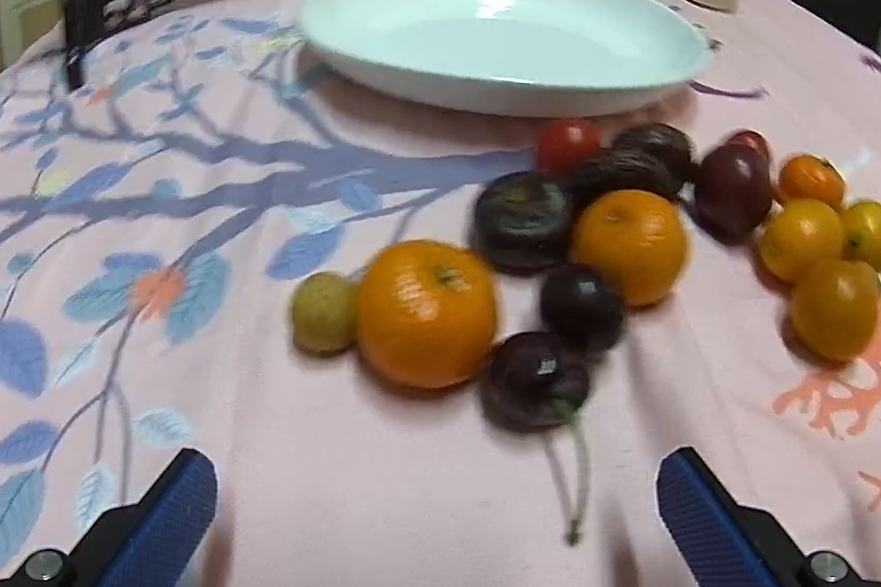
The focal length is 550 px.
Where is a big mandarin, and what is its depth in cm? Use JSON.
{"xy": [426, 304], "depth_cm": 14.9}
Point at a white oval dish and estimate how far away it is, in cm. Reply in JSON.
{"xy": [486, 36], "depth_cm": 33.7}
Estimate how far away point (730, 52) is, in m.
0.357
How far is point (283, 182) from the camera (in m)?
0.235
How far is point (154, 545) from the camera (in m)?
0.082
